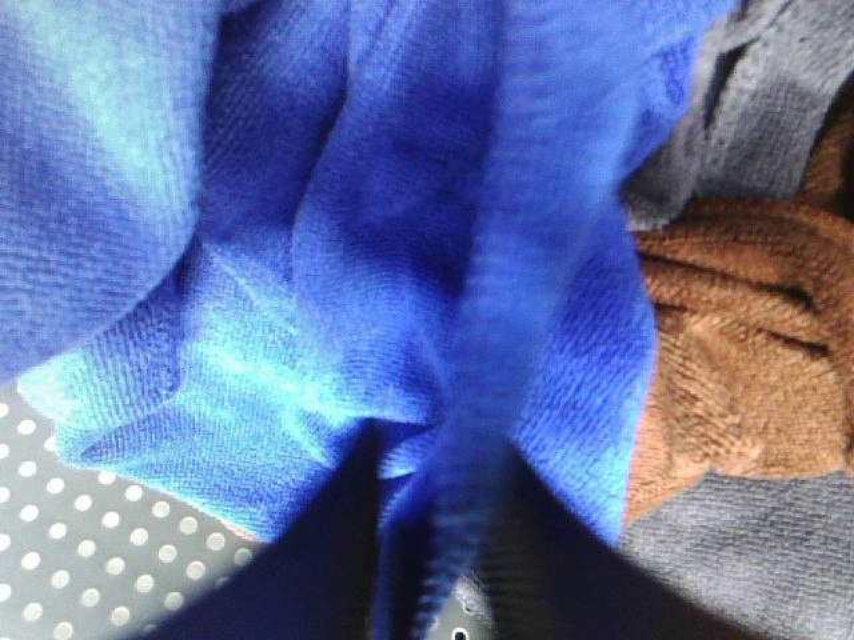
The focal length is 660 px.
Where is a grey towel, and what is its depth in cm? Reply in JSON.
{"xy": [774, 120], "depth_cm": 12.5}
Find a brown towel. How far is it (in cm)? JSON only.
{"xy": [747, 347], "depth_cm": 13.6}
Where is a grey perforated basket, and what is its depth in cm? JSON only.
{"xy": [67, 562], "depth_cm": 19.2}
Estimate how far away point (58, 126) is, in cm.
8.4
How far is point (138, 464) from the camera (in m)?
0.162
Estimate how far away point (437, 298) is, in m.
0.130
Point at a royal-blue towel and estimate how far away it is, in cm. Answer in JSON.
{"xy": [348, 240], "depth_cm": 12.8}
